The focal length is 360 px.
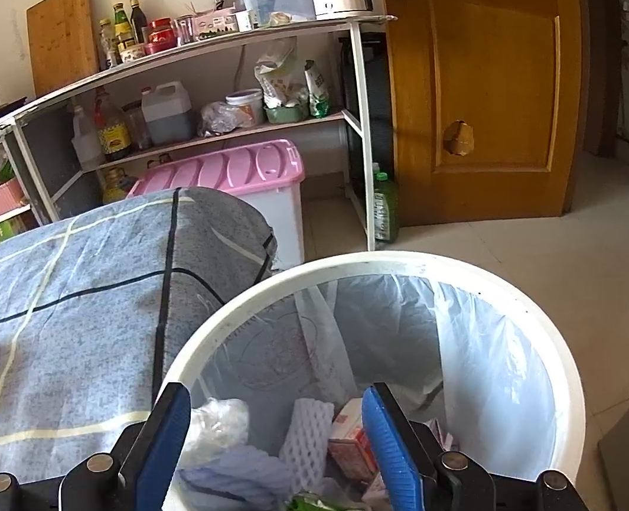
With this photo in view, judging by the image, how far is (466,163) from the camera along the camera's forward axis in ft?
3.722

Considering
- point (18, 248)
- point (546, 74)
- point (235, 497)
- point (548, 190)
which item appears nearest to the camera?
point (235, 497)

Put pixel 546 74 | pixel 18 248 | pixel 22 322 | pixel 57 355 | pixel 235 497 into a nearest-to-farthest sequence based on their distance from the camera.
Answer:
pixel 235 497 → pixel 57 355 → pixel 22 322 → pixel 18 248 → pixel 546 74

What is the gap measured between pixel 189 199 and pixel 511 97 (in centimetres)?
110.3

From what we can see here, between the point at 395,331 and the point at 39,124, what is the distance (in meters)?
1.232

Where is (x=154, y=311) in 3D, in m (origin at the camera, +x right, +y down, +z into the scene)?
(-0.123, 0.041, 0.259)

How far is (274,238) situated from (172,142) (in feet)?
2.711

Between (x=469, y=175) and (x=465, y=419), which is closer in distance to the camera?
(x=465, y=419)

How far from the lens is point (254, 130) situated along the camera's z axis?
1145 millimetres

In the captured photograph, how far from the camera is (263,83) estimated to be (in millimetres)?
1038

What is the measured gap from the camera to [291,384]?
278mm

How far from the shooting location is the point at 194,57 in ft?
3.654

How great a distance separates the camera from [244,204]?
20.24 inches

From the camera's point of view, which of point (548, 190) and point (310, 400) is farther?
point (548, 190)

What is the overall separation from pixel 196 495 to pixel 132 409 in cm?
7.1

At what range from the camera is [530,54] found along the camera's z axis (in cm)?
91.2

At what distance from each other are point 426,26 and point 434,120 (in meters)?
0.304

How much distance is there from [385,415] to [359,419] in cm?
18.9

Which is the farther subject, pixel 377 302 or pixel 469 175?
pixel 469 175

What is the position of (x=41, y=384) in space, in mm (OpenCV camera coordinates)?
(-200, 90, 200)

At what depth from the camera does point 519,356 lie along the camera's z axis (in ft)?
0.643

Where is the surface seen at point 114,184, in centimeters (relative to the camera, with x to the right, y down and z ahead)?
(-74.2, -29.1, 121.0)

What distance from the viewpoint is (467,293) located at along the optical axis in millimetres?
237
